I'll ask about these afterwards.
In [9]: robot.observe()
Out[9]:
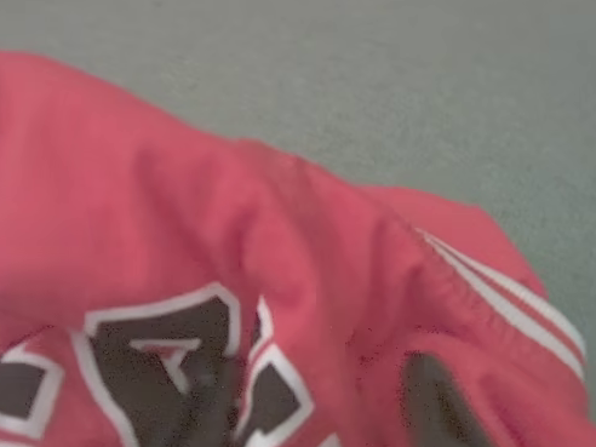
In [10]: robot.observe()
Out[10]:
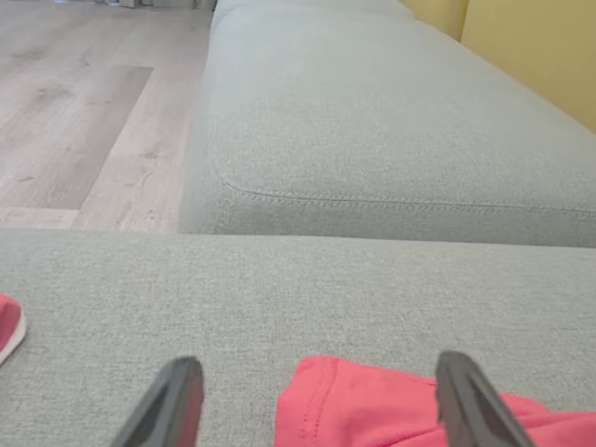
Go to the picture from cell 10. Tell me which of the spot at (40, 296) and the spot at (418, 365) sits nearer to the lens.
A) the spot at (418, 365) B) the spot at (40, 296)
A) the spot at (418, 365)
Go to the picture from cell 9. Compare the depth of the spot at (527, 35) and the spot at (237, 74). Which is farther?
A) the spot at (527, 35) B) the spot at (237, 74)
A) the spot at (527, 35)
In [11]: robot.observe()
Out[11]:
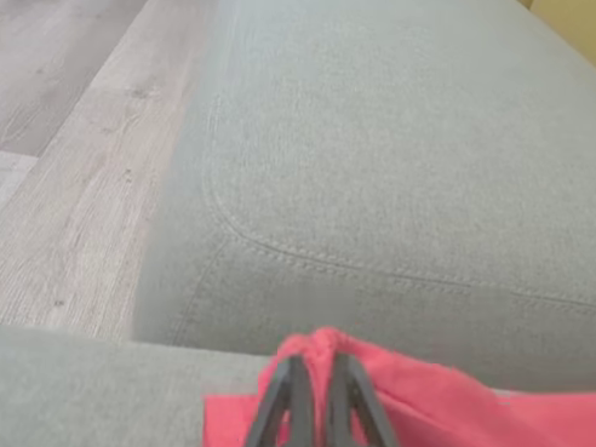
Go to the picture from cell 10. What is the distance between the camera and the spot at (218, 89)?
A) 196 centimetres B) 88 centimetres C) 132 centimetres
B) 88 centimetres
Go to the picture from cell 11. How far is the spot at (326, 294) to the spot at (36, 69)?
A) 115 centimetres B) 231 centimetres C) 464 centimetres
A) 115 centimetres
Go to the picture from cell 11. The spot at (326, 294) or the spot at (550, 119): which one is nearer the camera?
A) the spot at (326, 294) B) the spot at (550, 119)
A) the spot at (326, 294)
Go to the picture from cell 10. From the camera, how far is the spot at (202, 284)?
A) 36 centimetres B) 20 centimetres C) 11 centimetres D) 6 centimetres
A) 36 centimetres
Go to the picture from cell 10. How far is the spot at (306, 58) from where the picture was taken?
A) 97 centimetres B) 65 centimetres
A) 97 centimetres
